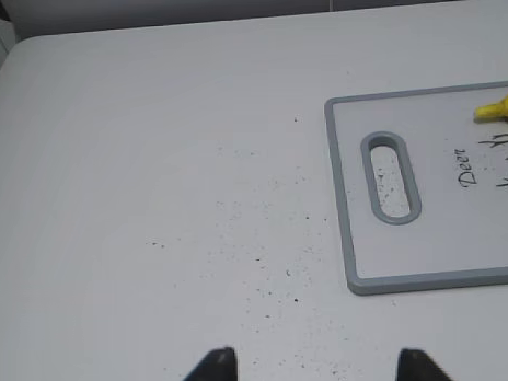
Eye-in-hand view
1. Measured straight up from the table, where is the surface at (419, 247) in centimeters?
0.0 centimeters.
